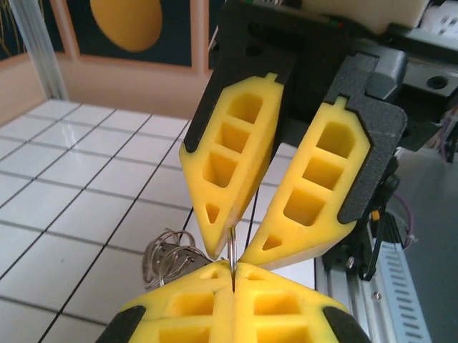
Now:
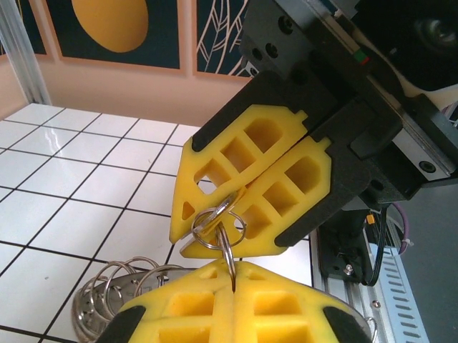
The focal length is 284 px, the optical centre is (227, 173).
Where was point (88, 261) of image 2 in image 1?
[101, 247]
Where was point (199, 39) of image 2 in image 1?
[210, 39]
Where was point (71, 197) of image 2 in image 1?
[87, 187]
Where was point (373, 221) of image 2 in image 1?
[378, 218]
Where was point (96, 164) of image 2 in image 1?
[110, 157]
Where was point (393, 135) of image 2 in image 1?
moved
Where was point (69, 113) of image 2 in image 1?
[85, 109]
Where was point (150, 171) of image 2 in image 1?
[162, 164]
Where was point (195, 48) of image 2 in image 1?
[206, 47]
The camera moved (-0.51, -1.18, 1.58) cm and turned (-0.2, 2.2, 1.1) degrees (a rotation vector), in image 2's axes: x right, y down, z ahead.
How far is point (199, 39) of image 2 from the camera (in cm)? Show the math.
Match in image 1: (210, 39)
Lens distortion: small
Without the rotation = (210, 39) rotated by (0.2, -2.2, -1.1) degrees = (196, 38)
Disparity in x = 196 - 199 = -3 px, too small to triangulate
Depth: about 63.2 cm
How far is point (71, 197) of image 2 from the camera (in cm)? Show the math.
Match in image 1: (87, 187)
Lens distortion: small
Without the rotation = (87, 187) rotated by (0.2, -2.2, -1.1) degrees = (73, 189)
Disparity in y = 189 - 197 = -8 px, too small to triangulate
Depth: about 47.4 cm
